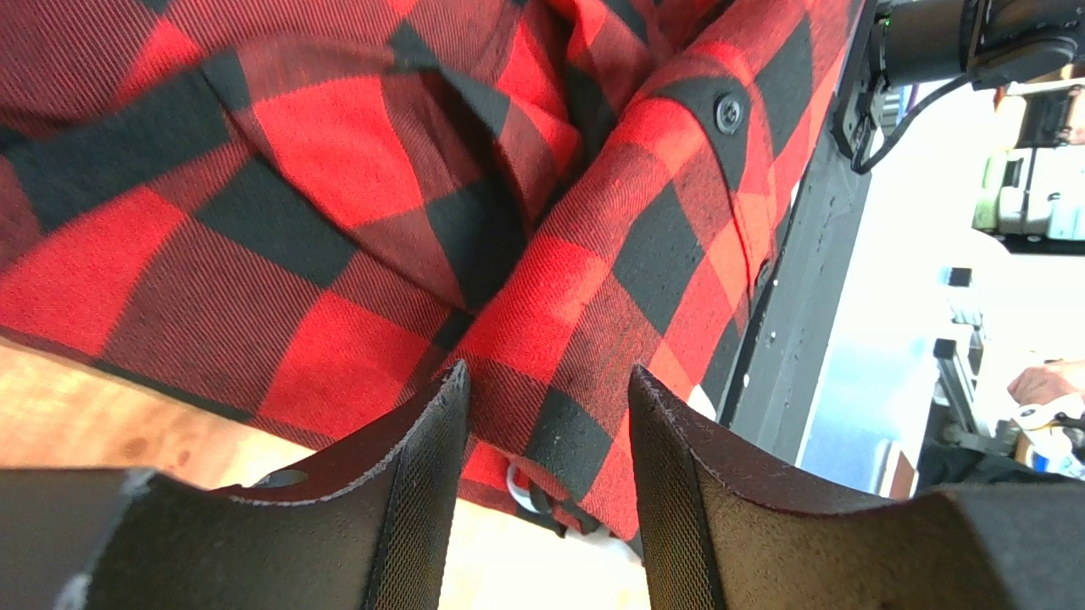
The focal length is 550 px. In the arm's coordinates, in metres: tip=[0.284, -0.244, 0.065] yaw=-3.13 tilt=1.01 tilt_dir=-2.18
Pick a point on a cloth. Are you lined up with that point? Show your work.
Cloth: at (344, 193)
Going straight down, the gripper lands at: (534, 376)
Error right in the image ~ -0.037 m
Error up in the image ~ 0.049 m
Image right, in the arm's axes = (cos(yaw), sin(yaw)) = (cos(-3.13), sin(-3.13)) = (-1.000, -0.012)
Image up, in the arm's axes = (-sin(yaw), cos(yaw)) = (0.012, -1.000)
Move = error right * image right + error up * image up = -0.037 * (-1.000, -0.012) + 0.049 * (0.012, -1.000) = (0.038, -0.049) m
New position = tip + move = (0.284, -0.244) + (0.038, -0.049) = (0.322, -0.293) m
Distance to move = sqrt(0.038**2 + (-0.049)**2) = 0.062 m
Lined up (within 0.02 m)? 0.062 >= 0.02, so no
